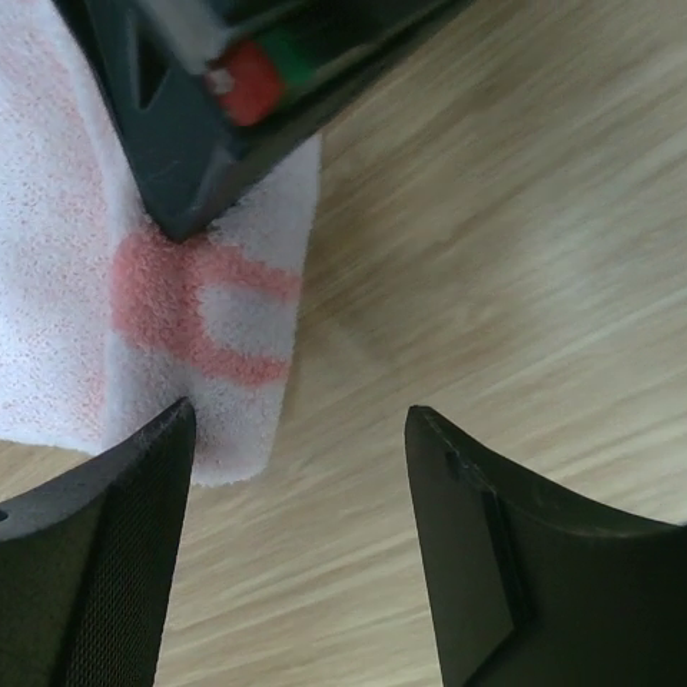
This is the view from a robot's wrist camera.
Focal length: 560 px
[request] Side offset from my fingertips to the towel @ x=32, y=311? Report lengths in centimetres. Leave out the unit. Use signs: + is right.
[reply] -7.6
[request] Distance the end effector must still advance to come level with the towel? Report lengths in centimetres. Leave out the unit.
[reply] 2.6
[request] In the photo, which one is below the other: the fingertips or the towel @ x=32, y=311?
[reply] the fingertips
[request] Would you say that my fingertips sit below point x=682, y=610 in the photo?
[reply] no
